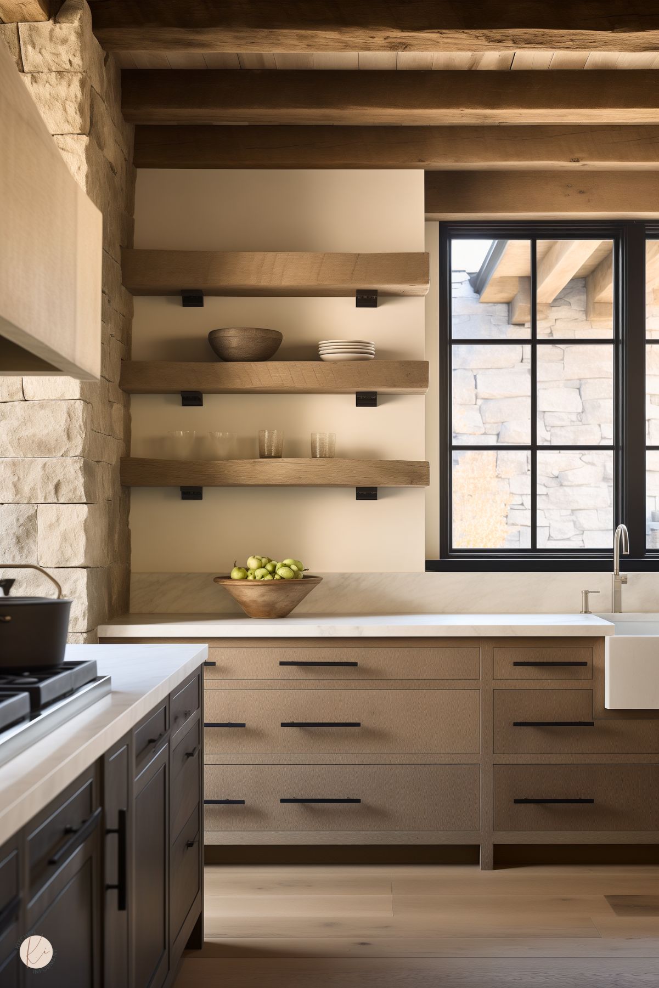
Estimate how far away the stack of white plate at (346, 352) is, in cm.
344.3
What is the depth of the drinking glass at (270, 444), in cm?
346.1
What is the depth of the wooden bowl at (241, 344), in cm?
343.2
